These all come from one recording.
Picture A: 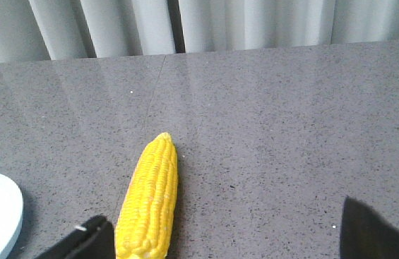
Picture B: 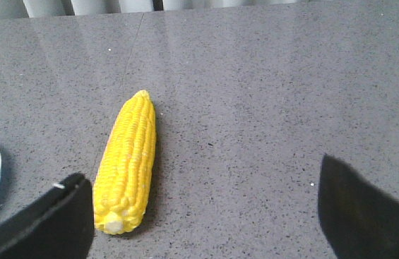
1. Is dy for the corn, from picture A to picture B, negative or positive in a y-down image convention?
negative
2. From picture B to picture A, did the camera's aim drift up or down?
up
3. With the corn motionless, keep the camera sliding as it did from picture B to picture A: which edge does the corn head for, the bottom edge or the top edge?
the bottom edge
